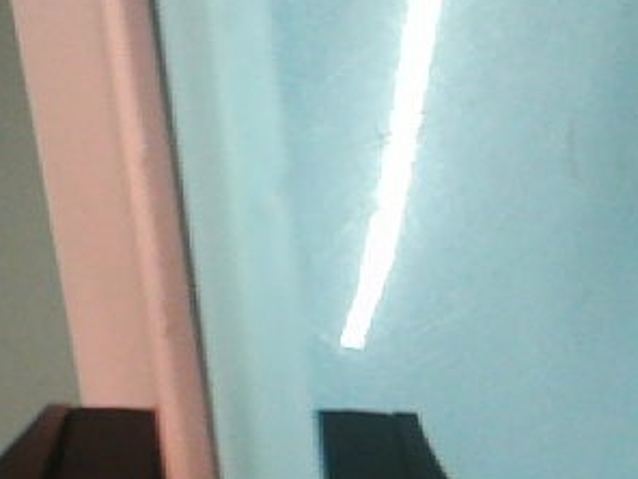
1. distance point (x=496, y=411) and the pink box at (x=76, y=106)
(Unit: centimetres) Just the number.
11.8
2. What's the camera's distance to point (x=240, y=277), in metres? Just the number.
0.092
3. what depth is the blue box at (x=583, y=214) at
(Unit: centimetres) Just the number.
21.2
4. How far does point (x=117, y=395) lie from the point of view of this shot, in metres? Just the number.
0.139
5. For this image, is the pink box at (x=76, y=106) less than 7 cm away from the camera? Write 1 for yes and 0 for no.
0
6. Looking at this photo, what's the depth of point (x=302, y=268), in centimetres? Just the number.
20.1
